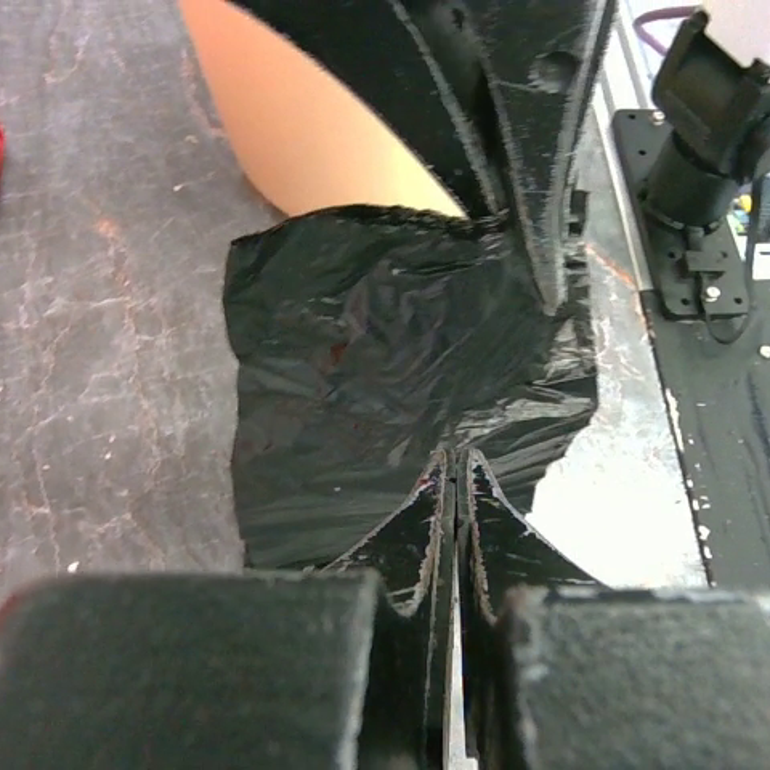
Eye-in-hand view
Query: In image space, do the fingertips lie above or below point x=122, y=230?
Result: Below
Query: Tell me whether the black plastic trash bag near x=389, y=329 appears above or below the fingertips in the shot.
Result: Above
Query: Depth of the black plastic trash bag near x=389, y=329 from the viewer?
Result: 15.5 centimetres
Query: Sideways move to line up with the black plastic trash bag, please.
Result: Left 1.7 centimetres
